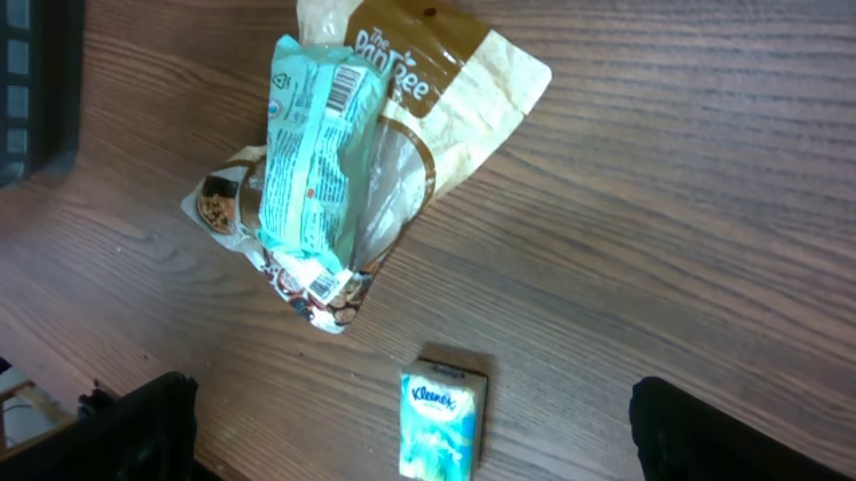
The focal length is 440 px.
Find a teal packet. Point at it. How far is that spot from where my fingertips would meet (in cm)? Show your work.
Where the fingertips would meet: pixel (423, 397), depth ≈ 9.5 cm
Teal packet: pixel (328, 84), depth ≈ 23.4 cm
Forward = object depth - fingertip depth = 23.4 - 9.5 = 13.9 cm
Right of the fingertips ≈ -5.2 cm
Down from the fingertips ≈ -11.8 cm
Total distance = sqrt(forward^2 + right^2 + down^2) = sqrt(13.9^2 + (-5.2)^2 + (-11.8)^2) = 19.0 cm
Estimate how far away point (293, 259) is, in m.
0.28
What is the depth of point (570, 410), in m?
0.26
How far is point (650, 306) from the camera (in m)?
0.24
